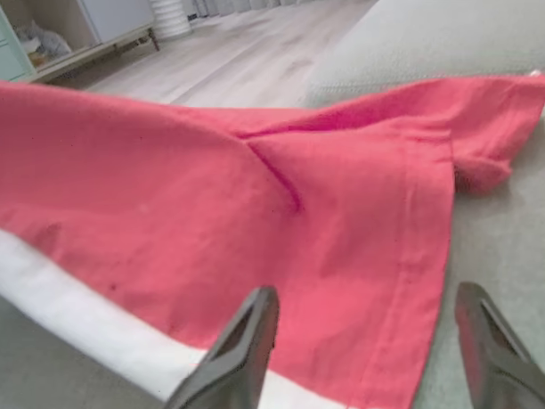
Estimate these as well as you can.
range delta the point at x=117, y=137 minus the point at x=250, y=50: -234.2 centimeters.
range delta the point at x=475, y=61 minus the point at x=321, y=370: 40.4 centimeters.
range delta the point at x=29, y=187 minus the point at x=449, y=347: 6.9 centimeters.
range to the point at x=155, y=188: 20.5 centimeters.
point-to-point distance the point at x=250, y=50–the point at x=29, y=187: 247.8 centimeters.
